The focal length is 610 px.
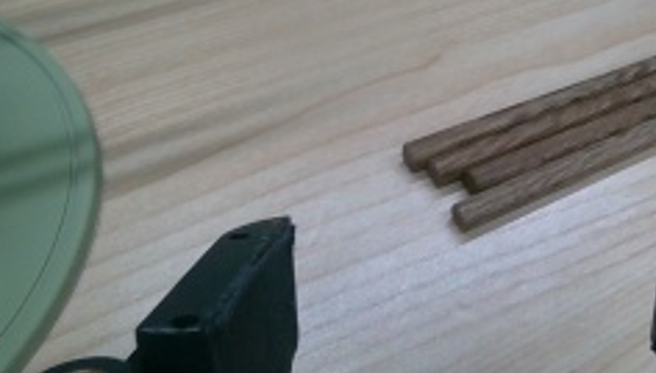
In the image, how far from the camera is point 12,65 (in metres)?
0.182

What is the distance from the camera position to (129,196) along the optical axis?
160mm

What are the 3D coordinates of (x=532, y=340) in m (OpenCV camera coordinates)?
(0.047, 0.035, 0.131)

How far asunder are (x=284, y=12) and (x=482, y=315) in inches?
4.63

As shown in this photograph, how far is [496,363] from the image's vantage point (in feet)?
0.423

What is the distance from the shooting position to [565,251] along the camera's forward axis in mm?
144

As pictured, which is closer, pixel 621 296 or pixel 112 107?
pixel 621 296

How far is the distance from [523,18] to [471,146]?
2.57 inches

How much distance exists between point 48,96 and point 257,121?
5.5 cm

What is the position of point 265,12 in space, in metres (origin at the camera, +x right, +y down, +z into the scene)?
(-0.019, -0.055, 0.200)

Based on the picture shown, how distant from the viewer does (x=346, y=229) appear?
0.152 m

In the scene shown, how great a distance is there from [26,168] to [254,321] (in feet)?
0.344

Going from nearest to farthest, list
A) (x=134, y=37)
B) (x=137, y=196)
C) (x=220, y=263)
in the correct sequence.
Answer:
(x=220, y=263), (x=137, y=196), (x=134, y=37)

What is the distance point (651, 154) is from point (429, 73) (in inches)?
2.71

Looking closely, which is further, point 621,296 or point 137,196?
point 137,196

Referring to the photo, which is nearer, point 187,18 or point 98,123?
point 98,123

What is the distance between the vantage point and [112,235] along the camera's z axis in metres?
0.154

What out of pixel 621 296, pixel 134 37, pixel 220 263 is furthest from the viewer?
pixel 134 37

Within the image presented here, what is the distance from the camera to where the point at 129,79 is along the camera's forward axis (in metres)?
0.184

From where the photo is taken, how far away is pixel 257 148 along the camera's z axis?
168 millimetres

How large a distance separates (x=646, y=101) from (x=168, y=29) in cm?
14.5

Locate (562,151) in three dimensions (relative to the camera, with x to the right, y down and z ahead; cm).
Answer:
(6.3, -0.9, 15.5)

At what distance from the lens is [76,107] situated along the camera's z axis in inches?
6.81
